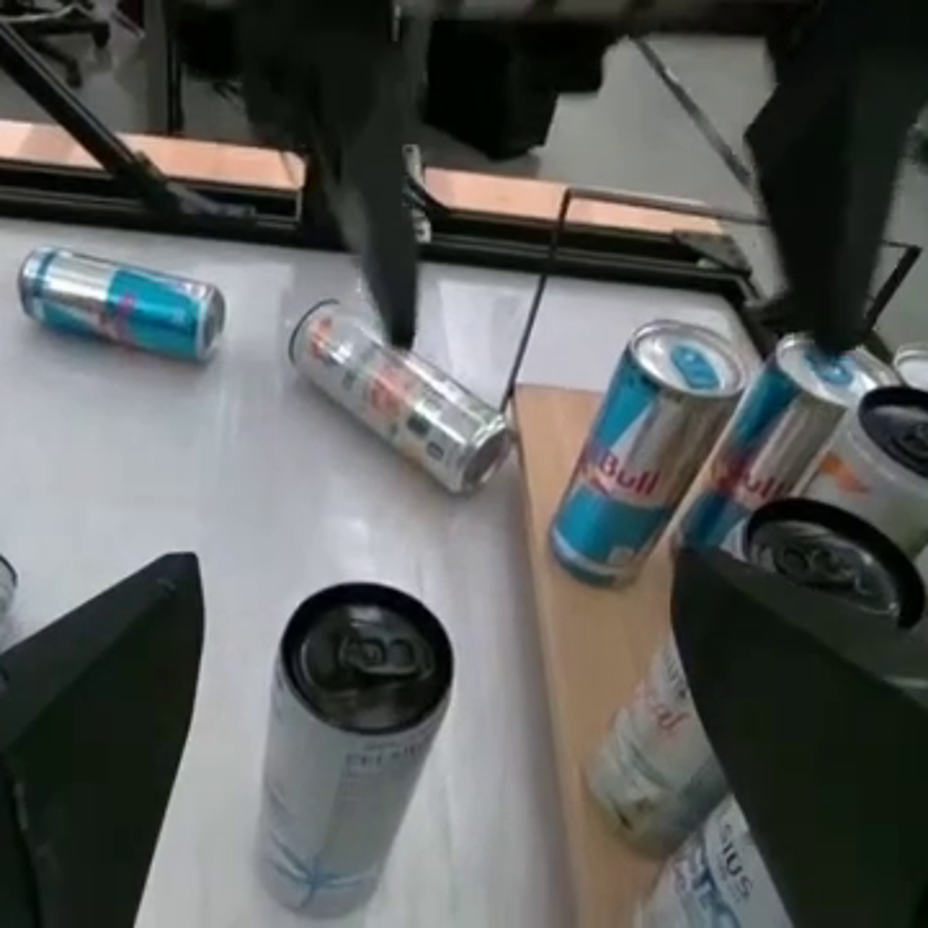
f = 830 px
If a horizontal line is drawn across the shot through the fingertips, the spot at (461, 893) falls below it.
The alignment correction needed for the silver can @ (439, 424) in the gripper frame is 3.9cm right and 10.0cm down.
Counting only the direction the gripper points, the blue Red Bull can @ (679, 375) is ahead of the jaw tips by 24.3cm.
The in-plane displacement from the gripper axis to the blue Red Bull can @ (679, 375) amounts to 12.5cm right and 3.3cm down.
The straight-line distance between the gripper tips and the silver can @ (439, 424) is 39.7cm.
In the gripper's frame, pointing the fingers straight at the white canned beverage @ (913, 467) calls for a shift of 18.4cm right and 4.8cm down.
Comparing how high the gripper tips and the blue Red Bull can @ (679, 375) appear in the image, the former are lower.
